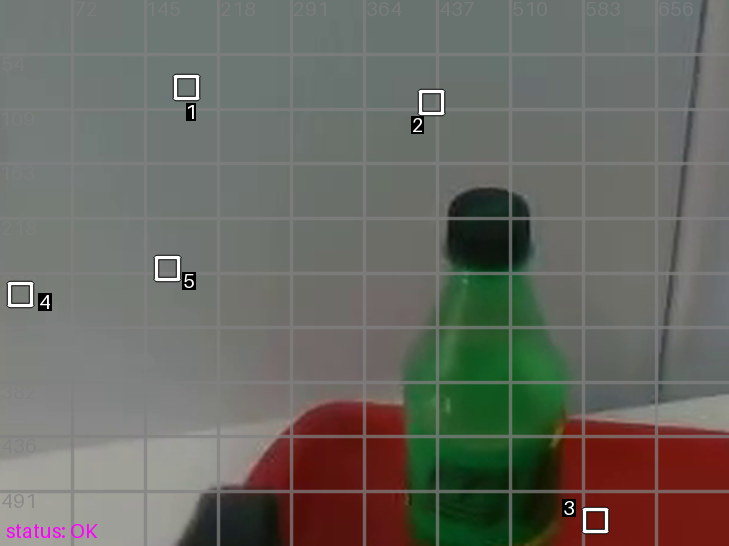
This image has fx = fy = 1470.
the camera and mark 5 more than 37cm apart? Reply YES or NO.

YES

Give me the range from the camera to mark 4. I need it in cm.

69.2cm

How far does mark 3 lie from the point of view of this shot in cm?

71.4cm

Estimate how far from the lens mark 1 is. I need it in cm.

64.1cm

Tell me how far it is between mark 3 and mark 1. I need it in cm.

28.3cm

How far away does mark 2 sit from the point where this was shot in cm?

67.4cm

